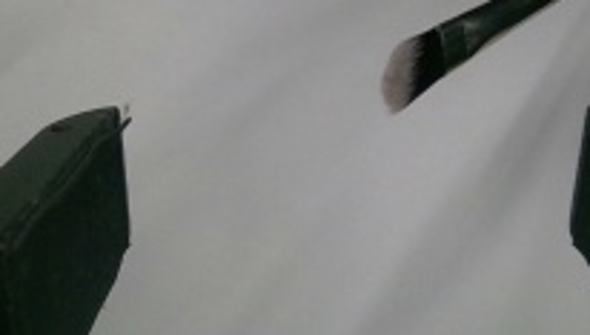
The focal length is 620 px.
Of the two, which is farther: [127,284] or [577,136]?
[577,136]

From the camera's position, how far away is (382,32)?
239mm

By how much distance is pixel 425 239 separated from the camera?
0.21 meters

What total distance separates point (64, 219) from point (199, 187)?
0.13 meters

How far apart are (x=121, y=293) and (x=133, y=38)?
0.09 metres

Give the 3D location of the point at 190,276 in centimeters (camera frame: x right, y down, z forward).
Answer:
(-3.2, 3.3, 19.2)

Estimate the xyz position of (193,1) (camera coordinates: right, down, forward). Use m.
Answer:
(-0.040, -0.064, 0.236)

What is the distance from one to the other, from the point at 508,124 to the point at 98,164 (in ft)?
0.58

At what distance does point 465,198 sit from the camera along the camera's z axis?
0.21 metres

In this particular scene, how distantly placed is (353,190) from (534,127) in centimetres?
7.4

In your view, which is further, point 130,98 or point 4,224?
point 130,98

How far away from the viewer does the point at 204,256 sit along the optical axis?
0.641ft

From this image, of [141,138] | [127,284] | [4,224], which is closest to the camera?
[4,224]

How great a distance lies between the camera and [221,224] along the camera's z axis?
0.20 metres

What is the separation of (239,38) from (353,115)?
0.05 metres

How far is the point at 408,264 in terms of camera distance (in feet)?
0.66

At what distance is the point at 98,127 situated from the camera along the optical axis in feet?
0.29

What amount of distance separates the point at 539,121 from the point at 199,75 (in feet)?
0.41

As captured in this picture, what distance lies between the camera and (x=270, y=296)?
0.632ft

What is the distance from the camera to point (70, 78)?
21.6 cm

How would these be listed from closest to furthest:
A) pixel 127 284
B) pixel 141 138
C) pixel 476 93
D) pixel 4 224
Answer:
pixel 4 224 < pixel 127 284 < pixel 141 138 < pixel 476 93

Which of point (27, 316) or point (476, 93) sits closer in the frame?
point (27, 316)

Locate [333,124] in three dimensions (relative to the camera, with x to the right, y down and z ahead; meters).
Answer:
(0.013, -0.015, 0.220)
